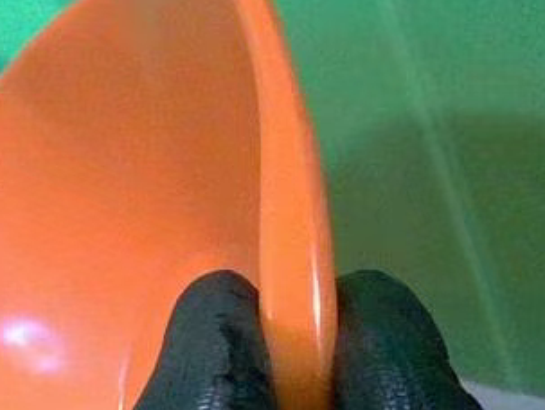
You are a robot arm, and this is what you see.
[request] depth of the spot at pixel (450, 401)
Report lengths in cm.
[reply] 6.5
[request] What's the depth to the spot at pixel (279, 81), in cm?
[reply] 9.0
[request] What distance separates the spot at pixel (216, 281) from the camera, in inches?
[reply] 3.2
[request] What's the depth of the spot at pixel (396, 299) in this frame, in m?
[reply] 0.075
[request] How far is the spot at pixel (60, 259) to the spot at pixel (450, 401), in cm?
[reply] 17.5
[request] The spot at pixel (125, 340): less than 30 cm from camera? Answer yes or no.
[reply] yes
